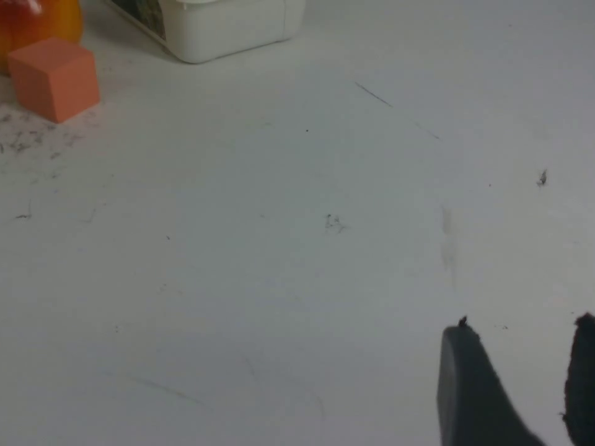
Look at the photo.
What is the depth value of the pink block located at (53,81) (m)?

Estimated at 0.323 meters.

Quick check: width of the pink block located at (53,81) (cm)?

About 5.0 centimeters, judging by the image.

